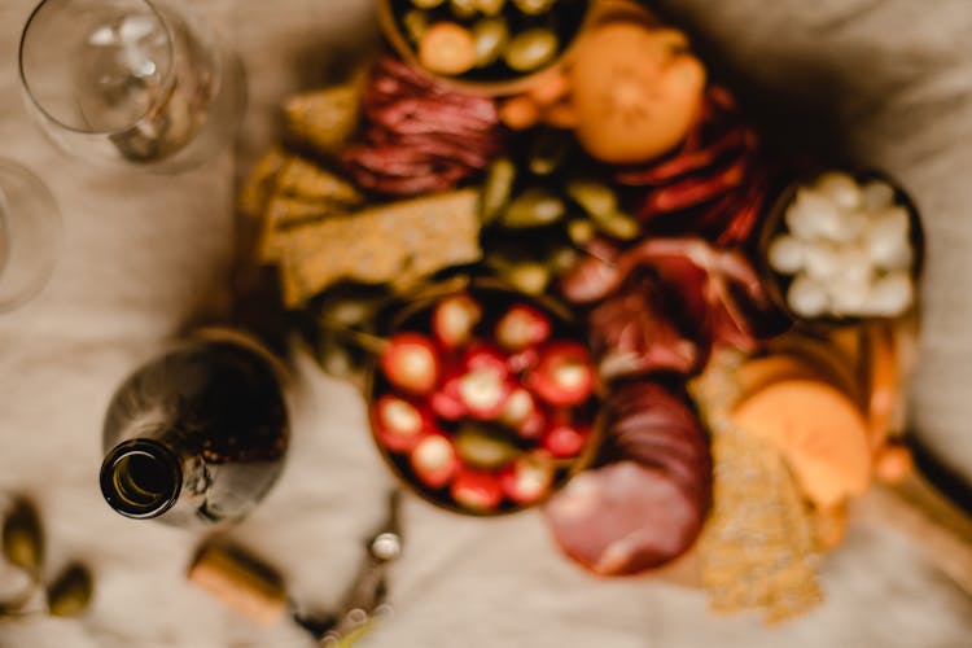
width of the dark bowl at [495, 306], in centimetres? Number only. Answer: 10.4
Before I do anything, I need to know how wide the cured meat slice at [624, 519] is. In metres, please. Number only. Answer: 0.071
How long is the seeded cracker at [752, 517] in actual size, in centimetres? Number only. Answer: 12.2
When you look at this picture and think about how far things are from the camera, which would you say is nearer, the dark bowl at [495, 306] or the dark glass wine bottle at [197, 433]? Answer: dark glass wine bottle
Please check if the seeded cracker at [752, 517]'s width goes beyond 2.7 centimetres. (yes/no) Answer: yes
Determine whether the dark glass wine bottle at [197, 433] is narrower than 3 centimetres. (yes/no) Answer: no
